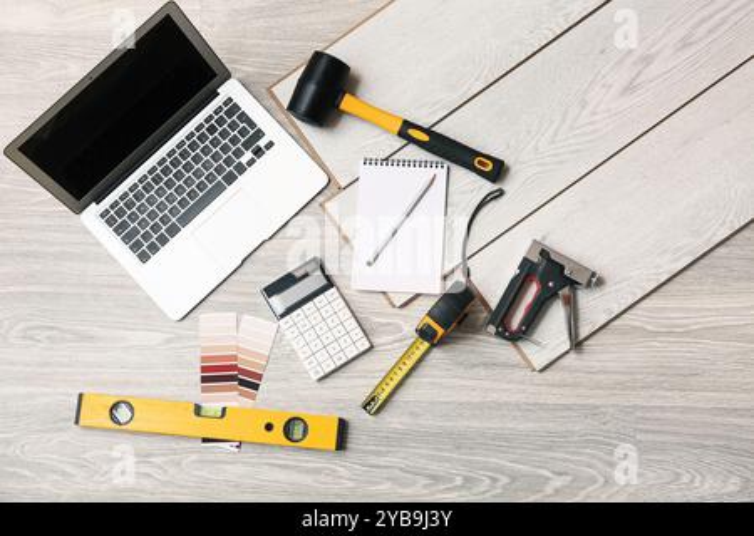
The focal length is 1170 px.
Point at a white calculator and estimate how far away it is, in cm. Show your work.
Pixel: (315, 319)
Edges: (287, 273), (344, 364)
Size in pixels = √((344 - 287)² + (364 - 273)²) = 107 px
Real size ≈ 16.6 cm
Distance from the camera = focal length × real size / size in pixels = 1170 × 16.6 / 107 = 181.5 cm
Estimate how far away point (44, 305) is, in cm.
184.6
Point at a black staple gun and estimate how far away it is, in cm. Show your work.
Pixel: (540, 292)
Edges: (493, 334), (575, 262)
Size in pixels = √((575 - 493)² + (334 - 262)²) = 109 px
Real size ≈ 16.6 cm
Distance from the camera = focal length × real size / size in pixels = 1170 × 16.6 / 109 = 178.2 cm
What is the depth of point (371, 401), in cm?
179.2
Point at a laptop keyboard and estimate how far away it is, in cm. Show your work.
Pixel: (186, 180)
Edges: (121, 240), (252, 121)
Size in pixels = √((252 - 121)² + (240 - 121)²) = 177 px
Real size ≈ 27.7 cm
Distance from the camera = focal length × real size / size in pixels = 1170 × 27.7 / 177 = 183.1 cm
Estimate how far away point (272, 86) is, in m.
1.85
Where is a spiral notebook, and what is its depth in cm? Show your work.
Pixel: (411, 233)
Edges: (397, 290), (402, 159)
Size in pixels = √((402 - 397)² + (290 - 159)²) = 131 px
Real size ≈ 20.4 cm
Distance from the camera = focal length × real size / size in pixels = 1170 × 20.4 / 131 = 182.2 cm
